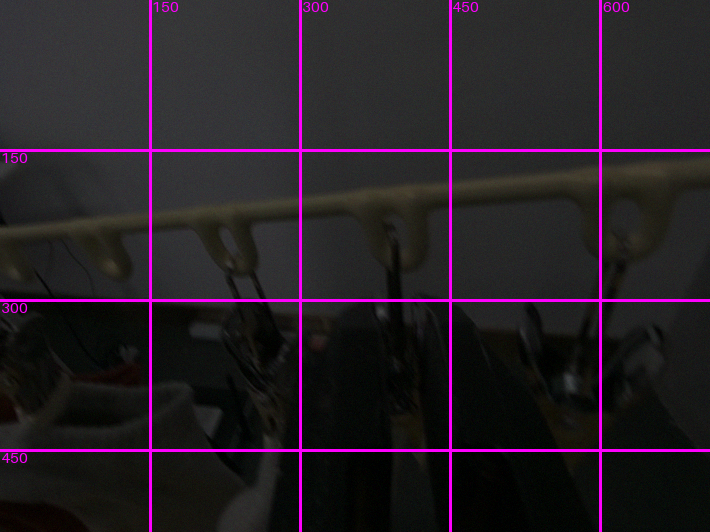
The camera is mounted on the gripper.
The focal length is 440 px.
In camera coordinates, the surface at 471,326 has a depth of 8.4 centimeters.
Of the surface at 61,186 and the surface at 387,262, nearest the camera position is the surface at 387,262.
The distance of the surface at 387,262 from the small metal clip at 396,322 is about 1.6 centimeters.
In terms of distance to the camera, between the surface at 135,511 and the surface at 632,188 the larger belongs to the surface at 135,511.
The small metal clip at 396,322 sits 10.1 centimeters from the camera.
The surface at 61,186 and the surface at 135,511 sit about 111.8 centimeters from each other.
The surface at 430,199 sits 9.9 centimeters from the camera.
